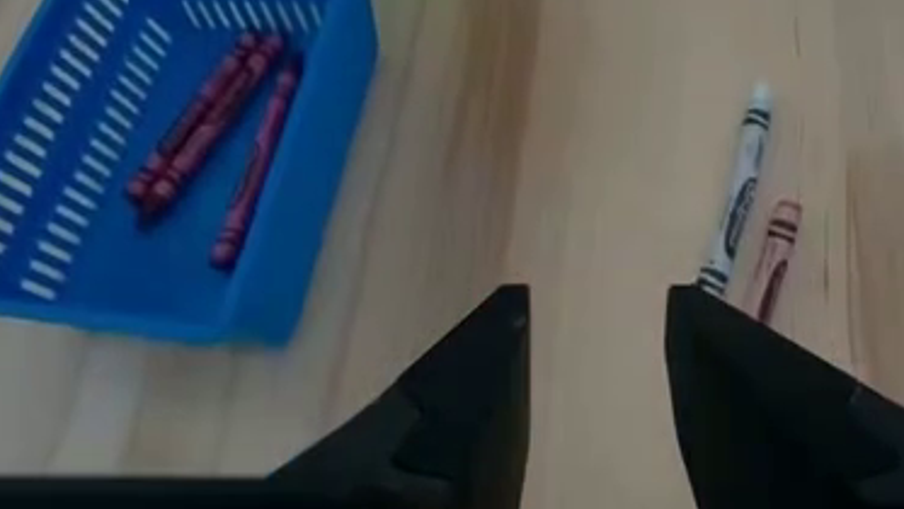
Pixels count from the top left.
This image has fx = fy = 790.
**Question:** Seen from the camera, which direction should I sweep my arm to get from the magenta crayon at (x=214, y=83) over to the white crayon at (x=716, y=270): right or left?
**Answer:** Right.

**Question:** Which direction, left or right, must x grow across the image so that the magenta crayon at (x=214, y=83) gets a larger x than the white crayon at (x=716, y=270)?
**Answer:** Left.

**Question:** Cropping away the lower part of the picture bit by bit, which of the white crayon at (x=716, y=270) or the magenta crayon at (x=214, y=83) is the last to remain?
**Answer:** The magenta crayon.

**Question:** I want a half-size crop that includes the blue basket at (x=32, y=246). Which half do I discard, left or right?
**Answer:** Right.

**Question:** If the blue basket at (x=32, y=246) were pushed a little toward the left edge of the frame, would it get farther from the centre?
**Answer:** Yes.

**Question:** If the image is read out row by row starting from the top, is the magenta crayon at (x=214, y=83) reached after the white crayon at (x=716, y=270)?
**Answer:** No.

